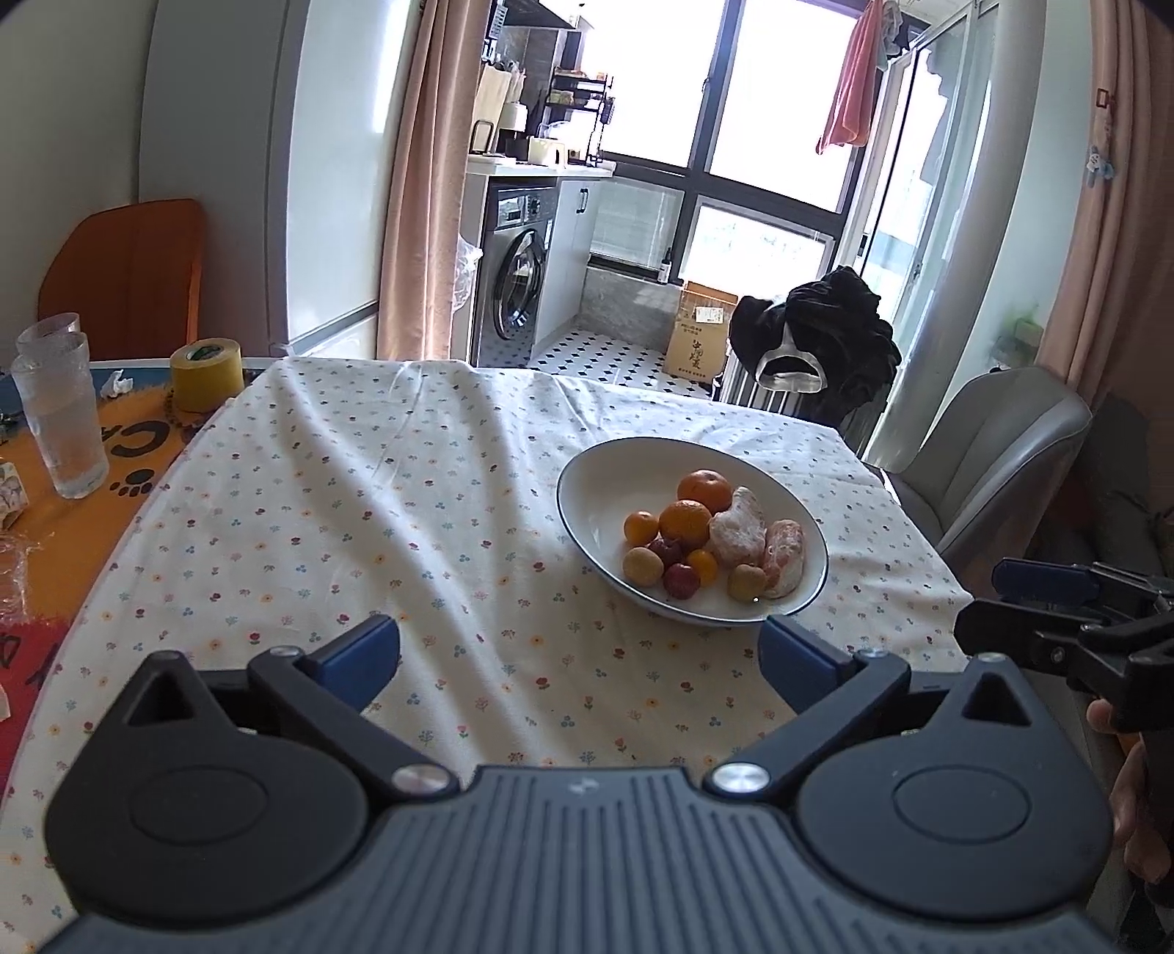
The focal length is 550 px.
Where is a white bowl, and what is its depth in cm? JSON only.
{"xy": [617, 478], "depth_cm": 43.8}
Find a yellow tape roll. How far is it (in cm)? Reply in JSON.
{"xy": [205, 369], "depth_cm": 43.1}
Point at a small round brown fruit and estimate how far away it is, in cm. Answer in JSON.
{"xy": [682, 581], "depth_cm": 35.1}
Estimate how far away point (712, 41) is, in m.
2.06
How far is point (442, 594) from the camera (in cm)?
32.4
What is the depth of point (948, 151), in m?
1.12
